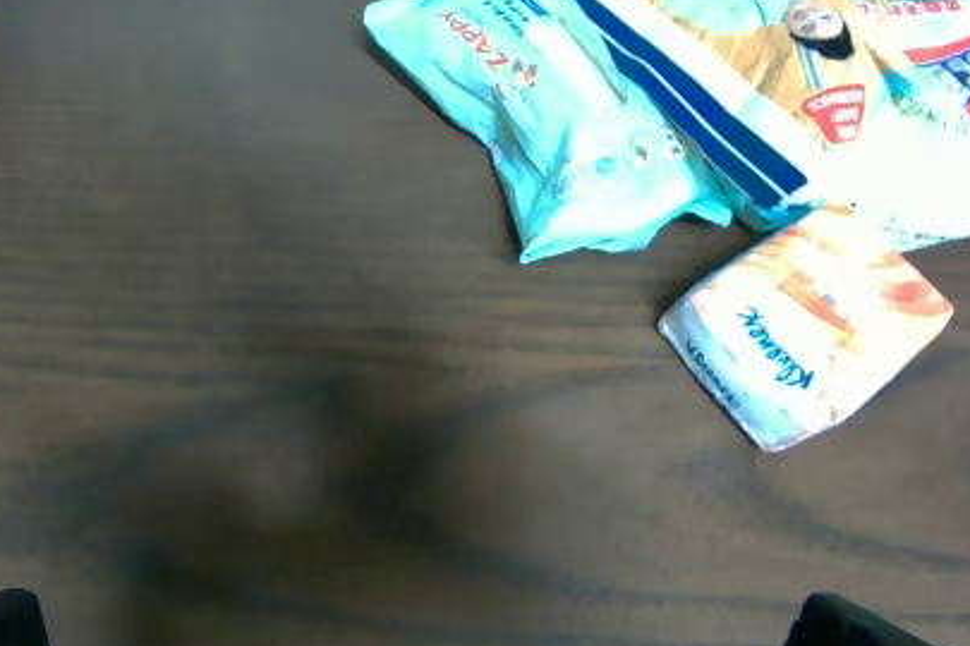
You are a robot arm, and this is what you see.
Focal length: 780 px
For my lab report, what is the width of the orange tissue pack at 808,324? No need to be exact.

roughly 0.07 metres

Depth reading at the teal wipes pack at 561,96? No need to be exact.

roughly 0.26 metres

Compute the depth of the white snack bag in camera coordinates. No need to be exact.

roughly 0.26 metres

